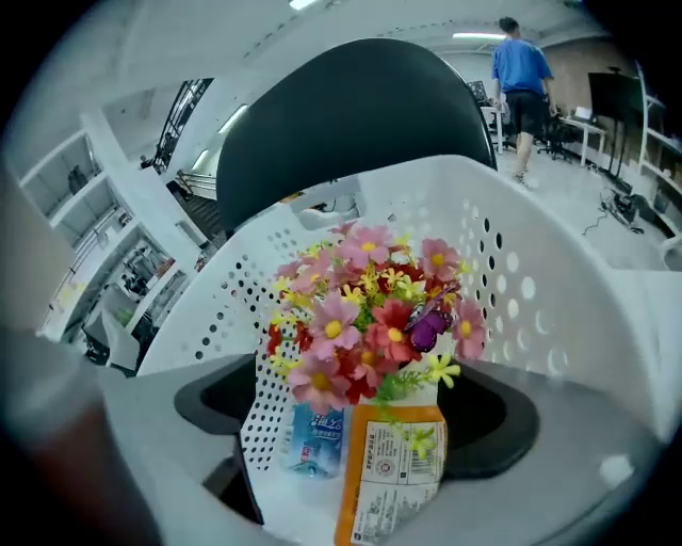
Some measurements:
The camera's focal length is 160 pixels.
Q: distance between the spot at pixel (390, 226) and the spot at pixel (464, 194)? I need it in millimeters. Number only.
73

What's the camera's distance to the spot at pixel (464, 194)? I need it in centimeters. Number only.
9.2

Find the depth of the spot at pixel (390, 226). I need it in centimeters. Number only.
15.3

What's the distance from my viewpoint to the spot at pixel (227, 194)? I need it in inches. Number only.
9.7

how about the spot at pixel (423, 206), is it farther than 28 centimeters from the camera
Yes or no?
no

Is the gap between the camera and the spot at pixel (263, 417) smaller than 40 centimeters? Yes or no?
yes

